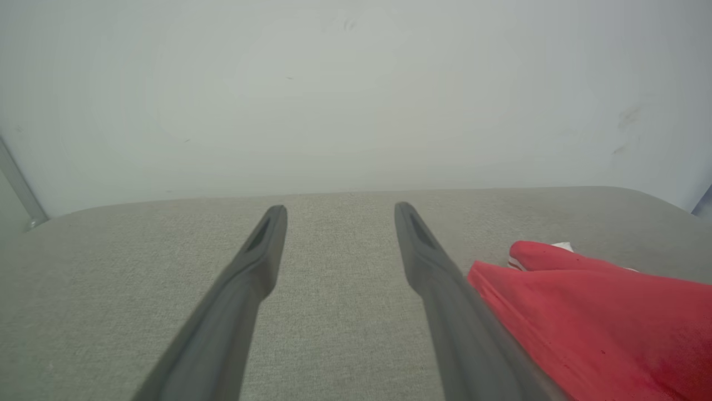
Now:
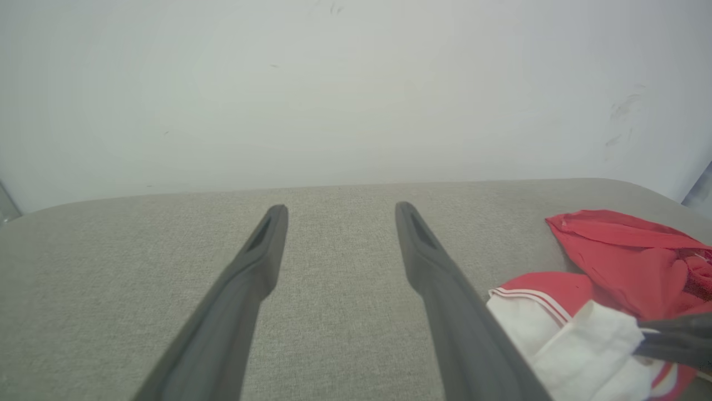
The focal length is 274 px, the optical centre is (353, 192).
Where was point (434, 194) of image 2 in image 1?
[443, 201]
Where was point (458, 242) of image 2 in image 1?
[467, 247]
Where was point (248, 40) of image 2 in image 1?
[266, 55]
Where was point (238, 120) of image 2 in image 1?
[255, 129]
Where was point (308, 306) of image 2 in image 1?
[326, 304]
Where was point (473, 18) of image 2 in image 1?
[481, 32]
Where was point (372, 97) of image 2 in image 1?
[383, 107]
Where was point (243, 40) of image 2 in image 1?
[262, 55]
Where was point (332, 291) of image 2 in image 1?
[348, 291]
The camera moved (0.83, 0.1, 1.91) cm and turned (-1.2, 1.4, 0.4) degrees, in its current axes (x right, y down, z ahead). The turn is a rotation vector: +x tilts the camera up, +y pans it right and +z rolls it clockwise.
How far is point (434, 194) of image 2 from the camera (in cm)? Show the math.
In image 1: (443, 201)
Lens distortion: small
Without the rotation = (443, 201) rotated by (1.2, -1.4, -0.4) degrees = (436, 195)
Disparity in x = 436 - 434 = 2 px, too small to triangulate
Depth ≈ 41.7 cm
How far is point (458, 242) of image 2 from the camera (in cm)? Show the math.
In image 1: (467, 247)
Lens distortion: small
Without the rotation = (467, 247) rotated by (1.2, -1.4, -0.4) degrees = (459, 240)
Disparity in y = 240 - 242 = -2 px, too small to triangulate
Depth ≈ 31.0 cm
